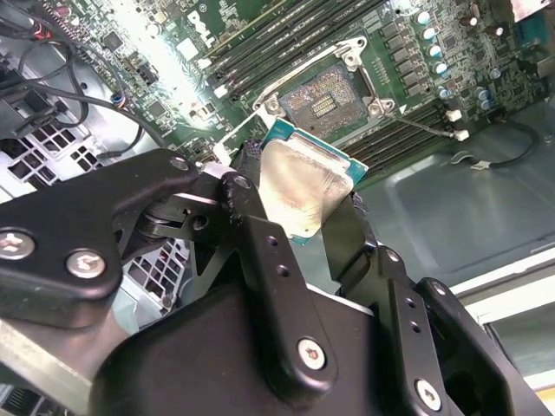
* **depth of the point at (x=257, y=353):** 65 millimeters
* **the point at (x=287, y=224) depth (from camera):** 159 millimeters
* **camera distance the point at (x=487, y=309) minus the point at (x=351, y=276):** 80 millimeters
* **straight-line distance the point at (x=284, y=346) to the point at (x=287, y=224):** 100 millimeters
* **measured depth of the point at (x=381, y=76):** 274 millimeters
